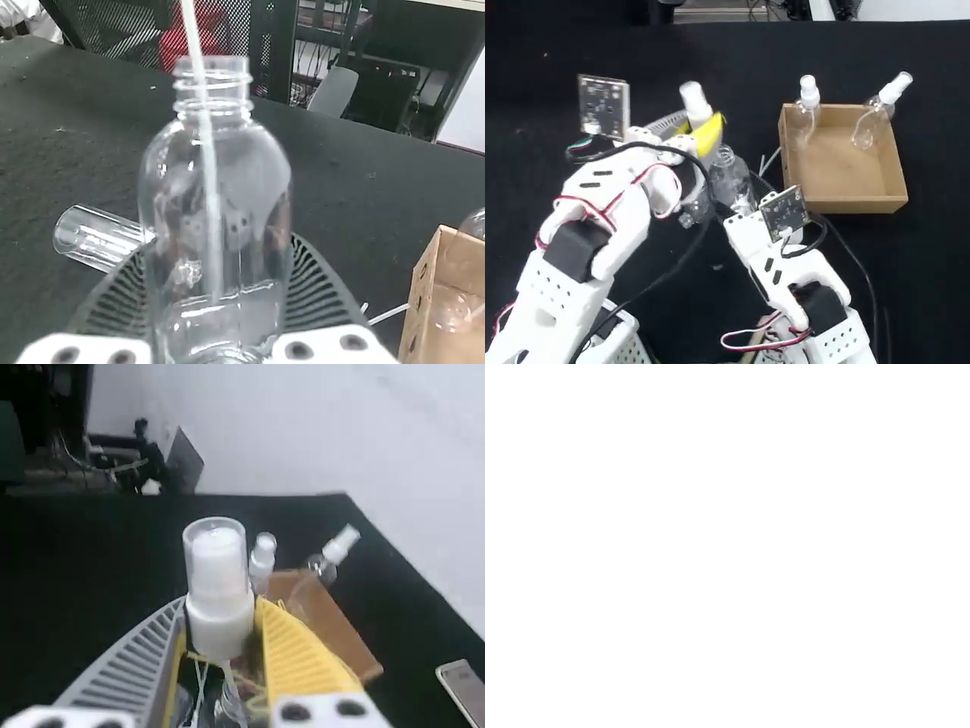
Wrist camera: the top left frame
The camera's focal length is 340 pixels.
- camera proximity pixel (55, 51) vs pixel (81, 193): Pixel (81, 193).
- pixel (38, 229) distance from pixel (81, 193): 0.047 m.
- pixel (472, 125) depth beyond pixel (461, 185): 1.284 m.
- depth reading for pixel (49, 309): 0.238 m.
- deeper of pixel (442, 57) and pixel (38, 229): Pixel (442, 57).
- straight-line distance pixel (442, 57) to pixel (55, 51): 1.610 m.
